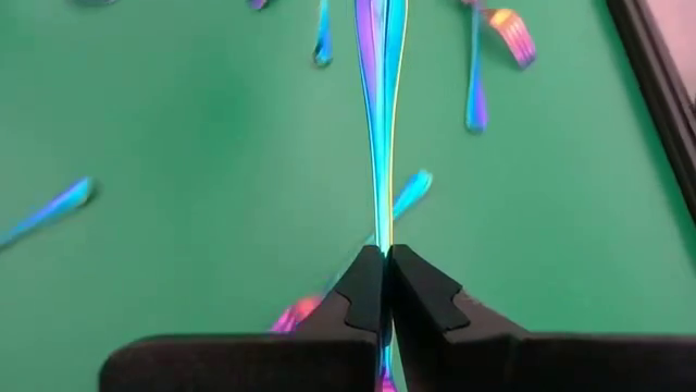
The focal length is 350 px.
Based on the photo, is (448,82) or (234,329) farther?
(448,82)

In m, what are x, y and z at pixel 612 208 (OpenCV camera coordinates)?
(0.230, 0.009, 0.303)

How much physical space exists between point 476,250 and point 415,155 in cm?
9.3

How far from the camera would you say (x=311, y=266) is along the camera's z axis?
0.878 feet

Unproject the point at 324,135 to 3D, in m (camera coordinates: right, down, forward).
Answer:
(-0.020, -0.053, 0.298)

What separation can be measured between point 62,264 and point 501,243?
13.17 inches

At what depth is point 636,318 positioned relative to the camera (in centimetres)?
27.9

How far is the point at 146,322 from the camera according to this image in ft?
0.810

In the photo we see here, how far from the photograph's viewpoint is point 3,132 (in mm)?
275

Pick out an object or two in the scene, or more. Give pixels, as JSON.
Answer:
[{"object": "slim iridescent utensil", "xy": [380, 131]}]

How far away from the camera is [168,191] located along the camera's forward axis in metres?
0.274

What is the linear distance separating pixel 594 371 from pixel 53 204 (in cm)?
33.7

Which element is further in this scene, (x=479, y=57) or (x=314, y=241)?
(x=479, y=57)

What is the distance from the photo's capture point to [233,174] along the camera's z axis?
282 millimetres

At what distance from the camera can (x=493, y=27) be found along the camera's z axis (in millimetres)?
343

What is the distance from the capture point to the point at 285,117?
299 mm

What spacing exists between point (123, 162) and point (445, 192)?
261mm
